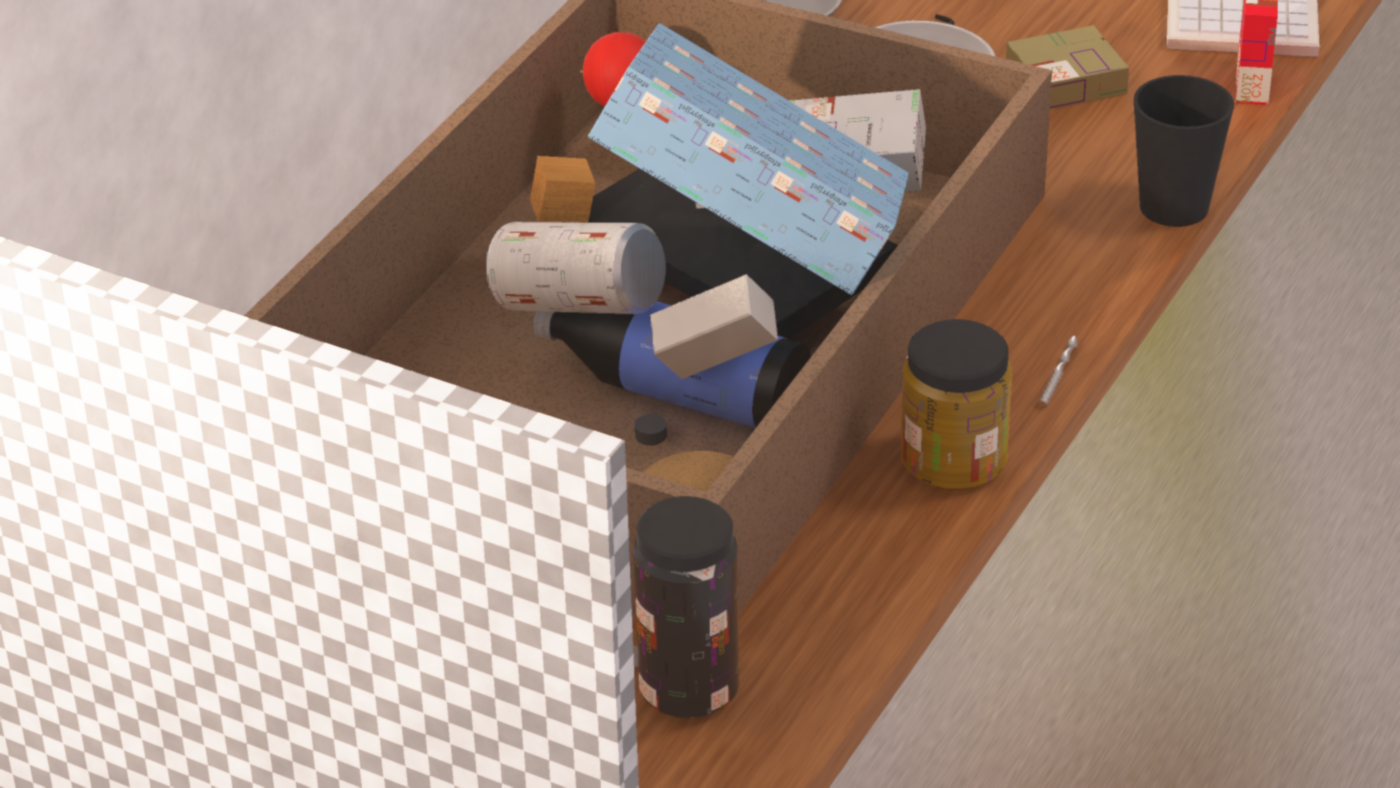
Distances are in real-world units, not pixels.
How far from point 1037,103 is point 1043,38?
0.241m

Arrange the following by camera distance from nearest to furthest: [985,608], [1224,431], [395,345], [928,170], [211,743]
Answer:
1. [211,743]
2. [395,345]
3. [928,170]
4. [985,608]
5. [1224,431]

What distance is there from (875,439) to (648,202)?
28.9 cm

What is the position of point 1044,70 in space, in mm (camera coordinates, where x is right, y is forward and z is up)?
(273, 2482, 256)

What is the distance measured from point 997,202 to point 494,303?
0.401 metres

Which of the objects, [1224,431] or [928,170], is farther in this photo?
[1224,431]

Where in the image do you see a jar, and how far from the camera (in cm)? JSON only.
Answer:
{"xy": [686, 607], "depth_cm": 200.9}

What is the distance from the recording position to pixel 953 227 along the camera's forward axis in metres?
2.360

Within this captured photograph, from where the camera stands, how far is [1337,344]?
362.9 centimetres

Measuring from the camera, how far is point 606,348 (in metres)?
2.314

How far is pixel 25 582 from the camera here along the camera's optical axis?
187.4cm

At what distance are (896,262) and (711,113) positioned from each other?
17.8 centimetres

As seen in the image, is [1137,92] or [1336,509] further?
[1336,509]

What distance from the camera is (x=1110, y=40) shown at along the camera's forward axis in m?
2.744

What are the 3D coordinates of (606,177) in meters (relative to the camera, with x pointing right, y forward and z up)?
(-0.077, 2.582, 0.179)

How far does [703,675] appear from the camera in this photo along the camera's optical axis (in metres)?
2.048

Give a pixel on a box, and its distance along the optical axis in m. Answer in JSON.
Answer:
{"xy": [1074, 65], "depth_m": 2.660}

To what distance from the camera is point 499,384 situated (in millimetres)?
2363

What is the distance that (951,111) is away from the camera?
2534 mm
